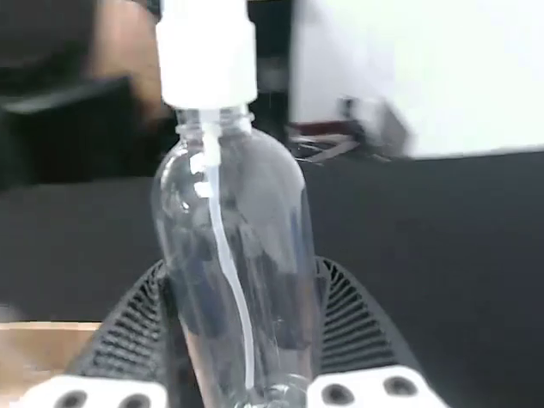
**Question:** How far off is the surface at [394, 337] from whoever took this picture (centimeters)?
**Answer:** 9.2cm.

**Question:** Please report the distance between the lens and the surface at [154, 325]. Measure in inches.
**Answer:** 3.8in.

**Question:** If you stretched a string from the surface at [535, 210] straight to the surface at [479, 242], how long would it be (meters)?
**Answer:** 0.076m.

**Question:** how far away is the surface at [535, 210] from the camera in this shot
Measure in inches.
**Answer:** 14.6in.

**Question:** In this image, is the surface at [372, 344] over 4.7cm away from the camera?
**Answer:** Yes.

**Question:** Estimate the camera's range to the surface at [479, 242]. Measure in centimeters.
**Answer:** 34.7cm.

